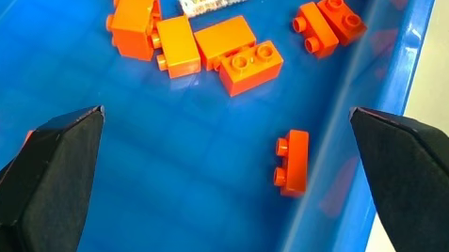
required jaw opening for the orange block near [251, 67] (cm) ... 2.1
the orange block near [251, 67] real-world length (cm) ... 3.3
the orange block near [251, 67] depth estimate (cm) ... 19.4
